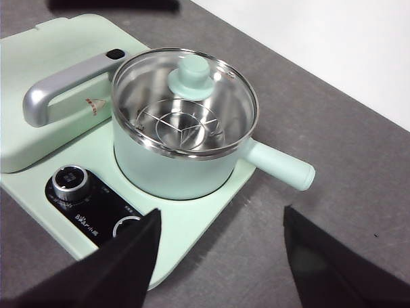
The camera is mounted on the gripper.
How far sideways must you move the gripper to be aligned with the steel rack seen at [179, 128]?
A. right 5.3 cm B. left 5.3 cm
B. left 5.3 cm
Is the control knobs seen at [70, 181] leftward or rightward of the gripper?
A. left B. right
A. left
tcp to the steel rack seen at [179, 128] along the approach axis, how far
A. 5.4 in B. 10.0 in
B. 10.0 in
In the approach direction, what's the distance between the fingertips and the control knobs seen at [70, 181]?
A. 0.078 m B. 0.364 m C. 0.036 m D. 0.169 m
D. 0.169 m
